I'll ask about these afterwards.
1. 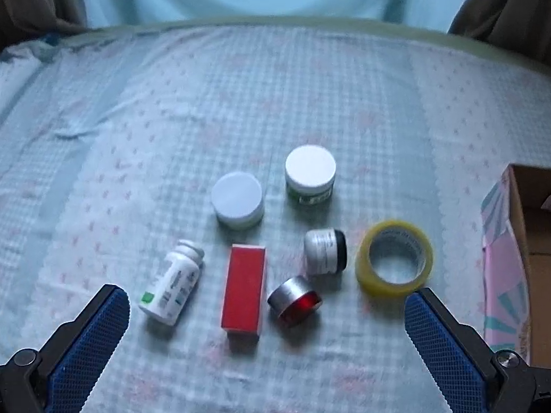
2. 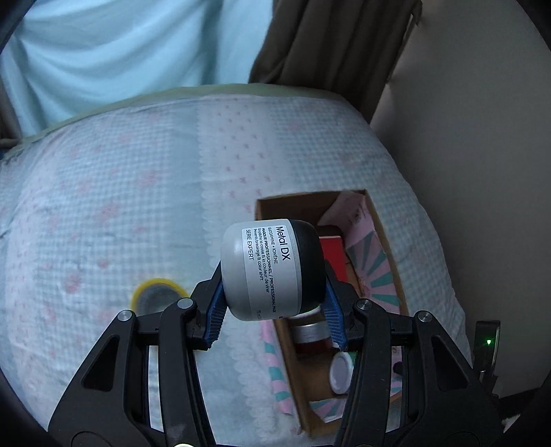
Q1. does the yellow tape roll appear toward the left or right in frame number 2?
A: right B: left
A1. B

